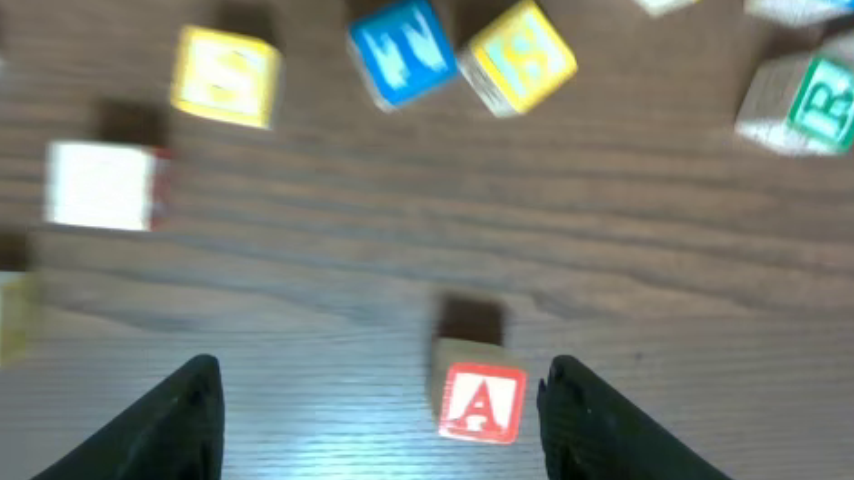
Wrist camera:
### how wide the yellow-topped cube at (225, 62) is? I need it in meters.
Around 0.035 m across.

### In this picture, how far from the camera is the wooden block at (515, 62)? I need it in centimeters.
About 21.6 cm.

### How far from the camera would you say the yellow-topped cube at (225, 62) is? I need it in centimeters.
It's roughly 20.8 cm from the lens.

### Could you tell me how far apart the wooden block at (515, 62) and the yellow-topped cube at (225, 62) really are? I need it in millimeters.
approx 105 mm

